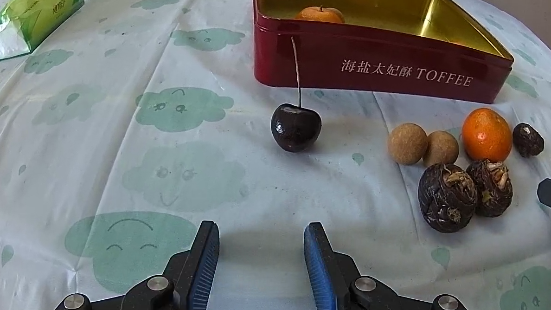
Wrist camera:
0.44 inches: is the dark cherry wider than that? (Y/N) Y
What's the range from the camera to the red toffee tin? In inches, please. 7.2 inches
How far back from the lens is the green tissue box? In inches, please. 9.2 inches
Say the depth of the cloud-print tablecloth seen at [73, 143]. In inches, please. 6.4 inches
